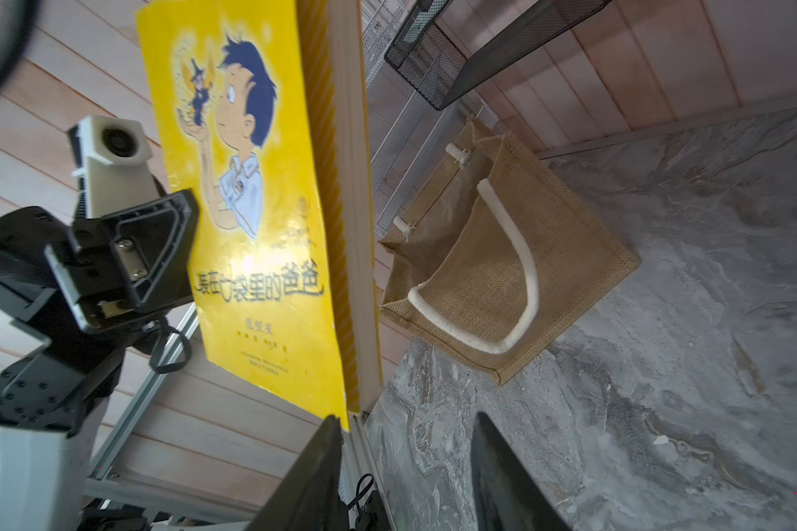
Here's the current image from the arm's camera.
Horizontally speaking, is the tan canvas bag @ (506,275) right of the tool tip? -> yep
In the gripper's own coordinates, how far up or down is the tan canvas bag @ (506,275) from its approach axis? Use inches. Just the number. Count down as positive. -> 3.6
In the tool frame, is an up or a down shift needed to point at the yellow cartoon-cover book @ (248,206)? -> up
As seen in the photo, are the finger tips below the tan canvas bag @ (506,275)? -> yep
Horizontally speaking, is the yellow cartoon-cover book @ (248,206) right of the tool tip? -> nope
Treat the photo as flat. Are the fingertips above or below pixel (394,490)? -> above
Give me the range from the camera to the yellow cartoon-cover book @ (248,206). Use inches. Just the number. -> 6.1
